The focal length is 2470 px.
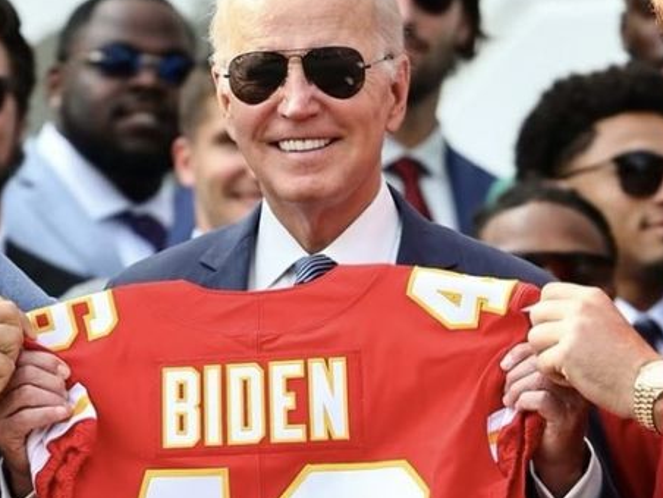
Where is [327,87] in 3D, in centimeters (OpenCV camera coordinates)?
(-1, -29, 449)

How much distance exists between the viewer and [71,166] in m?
7.65

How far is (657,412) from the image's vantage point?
13.3ft

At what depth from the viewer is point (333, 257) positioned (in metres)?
4.60

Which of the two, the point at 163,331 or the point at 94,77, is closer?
the point at 163,331

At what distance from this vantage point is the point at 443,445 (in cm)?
427

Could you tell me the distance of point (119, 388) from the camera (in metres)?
4.36

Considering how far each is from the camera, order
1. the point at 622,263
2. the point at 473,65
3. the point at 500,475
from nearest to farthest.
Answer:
1. the point at 500,475
2. the point at 622,263
3. the point at 473,65

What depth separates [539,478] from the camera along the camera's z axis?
4314 millimetres

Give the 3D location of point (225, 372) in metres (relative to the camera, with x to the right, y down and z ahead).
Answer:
(-0.19, 0.22, 4.34)

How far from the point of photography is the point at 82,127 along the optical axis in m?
7.64

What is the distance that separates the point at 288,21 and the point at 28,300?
764mm

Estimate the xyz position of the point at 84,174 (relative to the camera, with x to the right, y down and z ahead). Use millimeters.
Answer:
(-767, -232, 7648)

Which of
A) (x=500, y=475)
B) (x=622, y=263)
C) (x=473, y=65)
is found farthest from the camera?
(x=473, y=65)

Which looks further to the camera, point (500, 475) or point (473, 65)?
point (473, 65)

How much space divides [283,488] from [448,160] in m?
2.75

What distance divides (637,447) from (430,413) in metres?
0.44

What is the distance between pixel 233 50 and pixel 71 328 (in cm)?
60

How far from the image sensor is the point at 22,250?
718 cm

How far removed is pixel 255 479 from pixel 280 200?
1.84 feet

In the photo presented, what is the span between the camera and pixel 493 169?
28.1 feet

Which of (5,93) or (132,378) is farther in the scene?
(5,93)

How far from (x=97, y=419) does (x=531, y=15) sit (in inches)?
180
